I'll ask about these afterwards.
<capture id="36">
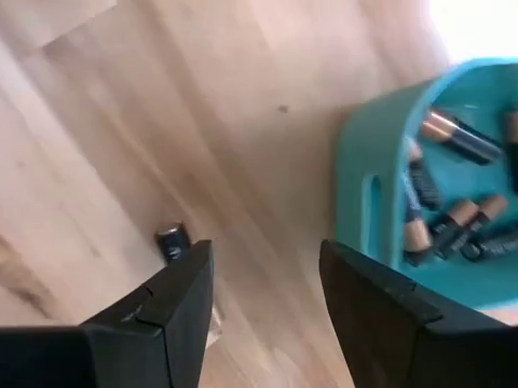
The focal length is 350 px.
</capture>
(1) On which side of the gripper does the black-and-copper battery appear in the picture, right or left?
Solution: right
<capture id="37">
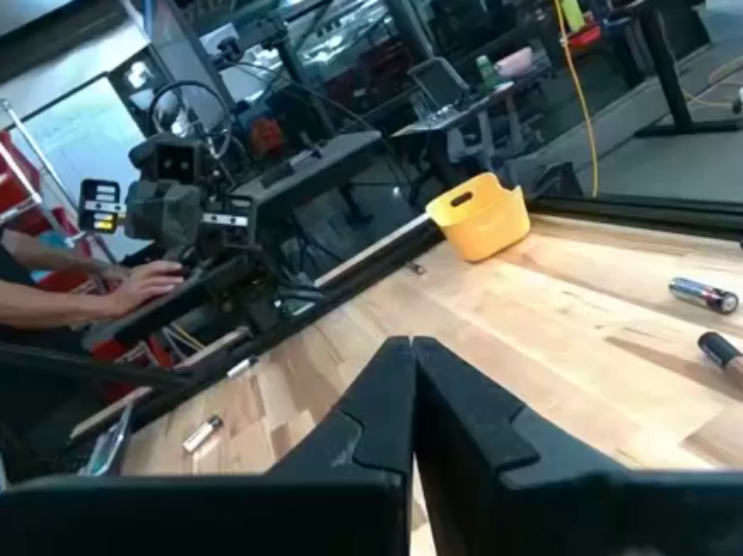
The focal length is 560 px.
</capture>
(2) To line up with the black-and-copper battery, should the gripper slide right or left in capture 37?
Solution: right
